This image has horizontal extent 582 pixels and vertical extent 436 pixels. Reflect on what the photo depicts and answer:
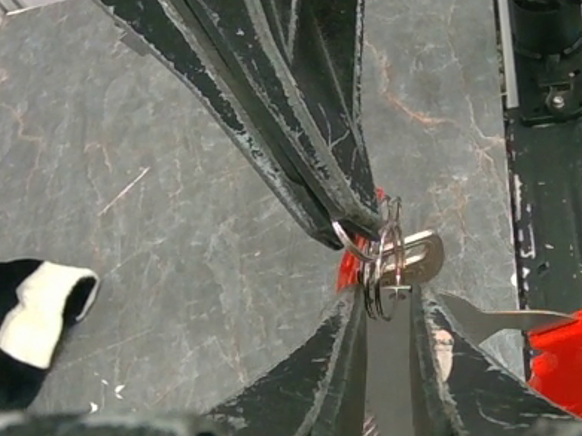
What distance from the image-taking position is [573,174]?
1.654 ft

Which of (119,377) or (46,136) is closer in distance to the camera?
(119,377)

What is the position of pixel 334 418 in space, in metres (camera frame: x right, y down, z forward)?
(0.005, 0.024, 0.077)

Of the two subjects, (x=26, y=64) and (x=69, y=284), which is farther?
(x=26, y=64)

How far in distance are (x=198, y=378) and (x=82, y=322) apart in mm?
141

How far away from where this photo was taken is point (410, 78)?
63.8 centimetres

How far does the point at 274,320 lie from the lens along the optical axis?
538mm

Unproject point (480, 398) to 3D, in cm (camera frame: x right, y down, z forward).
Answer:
(2.5, 2.3, 8.1)

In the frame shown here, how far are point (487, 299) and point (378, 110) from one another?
23.6 cm

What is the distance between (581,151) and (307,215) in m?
0.458

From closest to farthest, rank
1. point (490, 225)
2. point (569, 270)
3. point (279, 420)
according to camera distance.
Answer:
point (279, 420) → point (569, 270) → point (490, 225)

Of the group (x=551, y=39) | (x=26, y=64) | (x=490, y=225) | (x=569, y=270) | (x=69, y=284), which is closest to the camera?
(x=569, y=270)

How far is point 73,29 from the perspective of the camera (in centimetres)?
92.2

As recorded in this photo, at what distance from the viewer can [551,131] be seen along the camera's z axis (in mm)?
536

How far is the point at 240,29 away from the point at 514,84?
51.8 cm

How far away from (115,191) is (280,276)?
0.233 metres

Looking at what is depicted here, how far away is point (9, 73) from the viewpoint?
91.1 centimetres

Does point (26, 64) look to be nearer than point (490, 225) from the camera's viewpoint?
No

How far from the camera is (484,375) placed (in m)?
0.089

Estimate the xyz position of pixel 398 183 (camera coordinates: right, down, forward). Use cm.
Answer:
(9.7, -3.1, 56.9)

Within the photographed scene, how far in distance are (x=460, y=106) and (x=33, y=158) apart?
0.487 metres

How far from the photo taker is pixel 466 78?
0.610 metres

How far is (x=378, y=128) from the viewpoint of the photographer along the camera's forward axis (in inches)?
24.20
